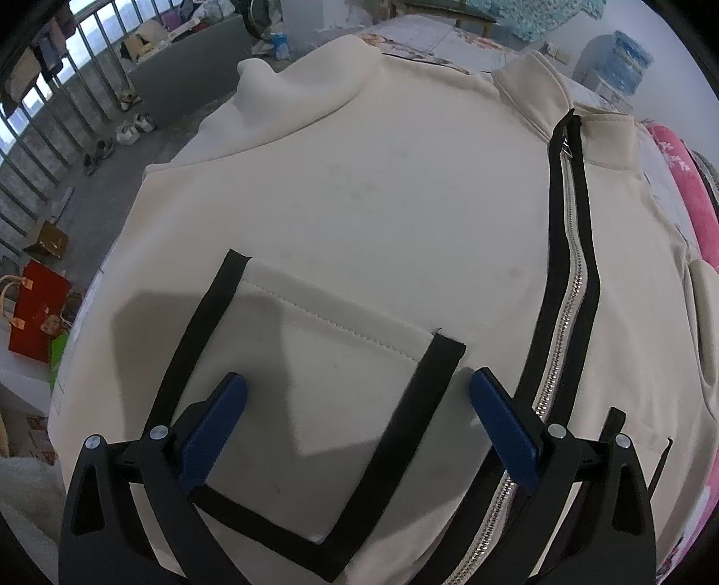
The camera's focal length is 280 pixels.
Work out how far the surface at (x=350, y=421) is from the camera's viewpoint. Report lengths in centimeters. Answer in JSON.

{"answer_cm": 11.1}

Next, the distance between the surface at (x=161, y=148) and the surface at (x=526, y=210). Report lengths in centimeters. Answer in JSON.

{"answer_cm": 135.1}

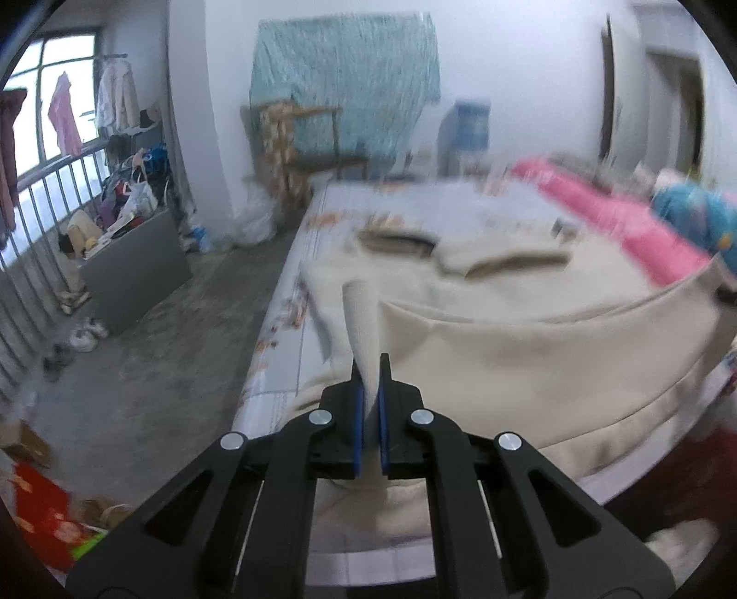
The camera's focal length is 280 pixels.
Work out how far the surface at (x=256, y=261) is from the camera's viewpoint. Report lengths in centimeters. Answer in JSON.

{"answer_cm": 138.9}

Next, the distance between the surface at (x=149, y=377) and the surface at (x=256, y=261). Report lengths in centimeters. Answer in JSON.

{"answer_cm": 80.7}

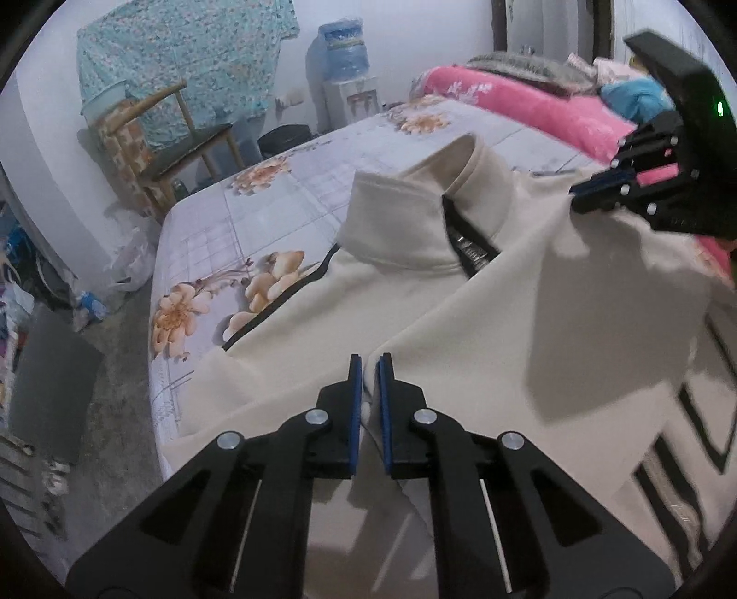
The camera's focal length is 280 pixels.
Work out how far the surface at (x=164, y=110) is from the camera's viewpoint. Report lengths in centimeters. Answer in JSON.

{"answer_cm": 101.3}

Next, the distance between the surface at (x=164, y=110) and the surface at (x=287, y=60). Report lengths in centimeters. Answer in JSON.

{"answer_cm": 78.1}

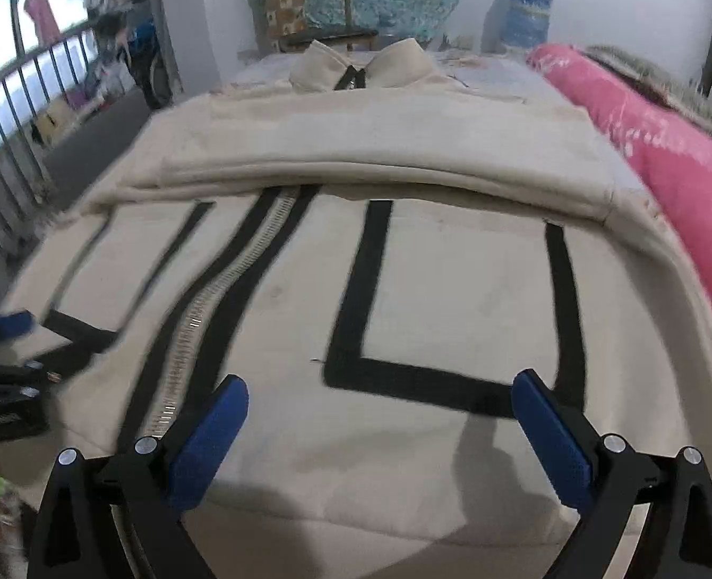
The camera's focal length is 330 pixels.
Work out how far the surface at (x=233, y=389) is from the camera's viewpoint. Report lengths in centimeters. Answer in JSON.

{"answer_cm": 10.0}

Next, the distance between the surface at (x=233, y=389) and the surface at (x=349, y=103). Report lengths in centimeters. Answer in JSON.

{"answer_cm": 27.5}

